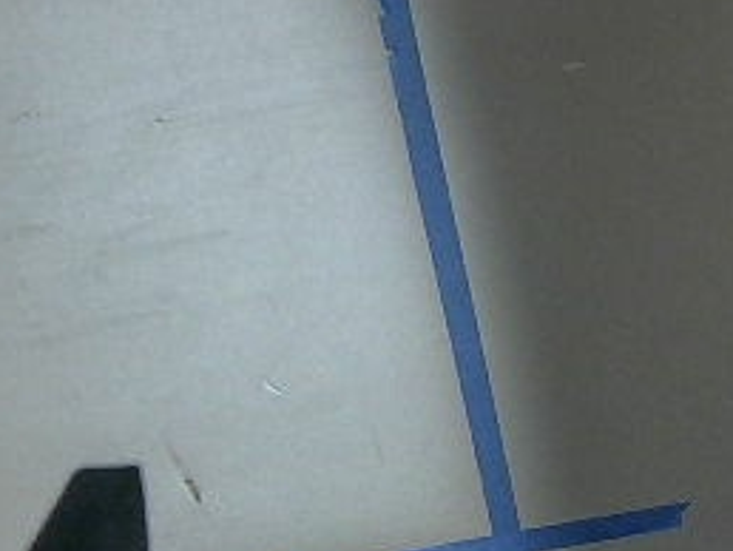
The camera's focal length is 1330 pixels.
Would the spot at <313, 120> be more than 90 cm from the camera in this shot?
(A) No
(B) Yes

(A) No

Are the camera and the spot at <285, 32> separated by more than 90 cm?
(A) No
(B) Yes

(A) No

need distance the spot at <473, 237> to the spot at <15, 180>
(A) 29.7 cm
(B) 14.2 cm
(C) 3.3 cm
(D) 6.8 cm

(B) 14.2 cm

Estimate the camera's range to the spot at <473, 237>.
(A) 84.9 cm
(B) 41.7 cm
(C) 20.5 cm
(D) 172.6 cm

(B) 41.7 cm

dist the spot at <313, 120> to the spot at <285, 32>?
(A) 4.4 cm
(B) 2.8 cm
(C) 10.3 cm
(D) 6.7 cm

(B) 2.8 cm

